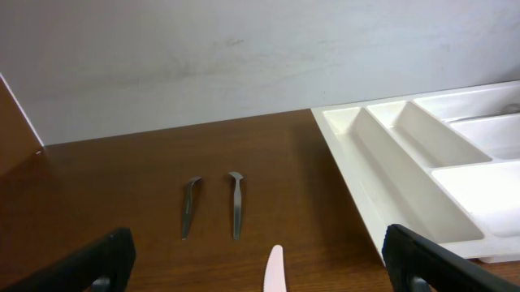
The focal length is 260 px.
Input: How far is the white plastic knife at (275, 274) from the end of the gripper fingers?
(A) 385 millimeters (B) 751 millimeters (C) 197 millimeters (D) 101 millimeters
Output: (C) 197 millimeters
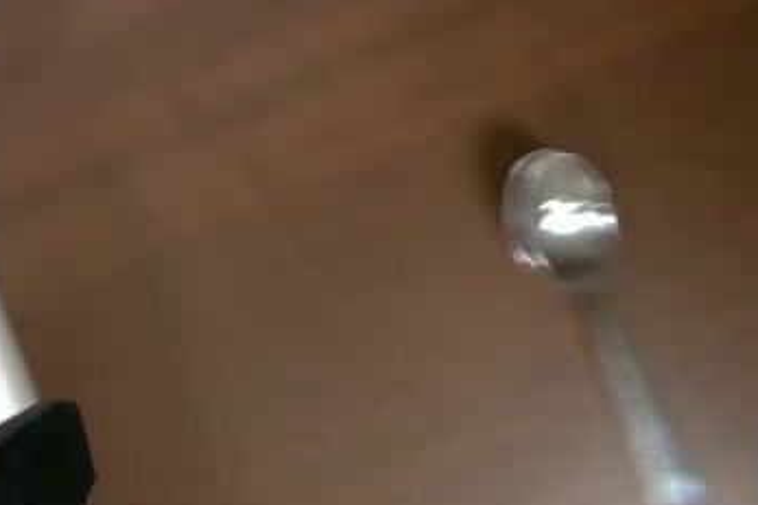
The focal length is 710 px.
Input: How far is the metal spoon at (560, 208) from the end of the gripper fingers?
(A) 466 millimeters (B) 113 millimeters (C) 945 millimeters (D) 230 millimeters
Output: (D) 230 millimeters
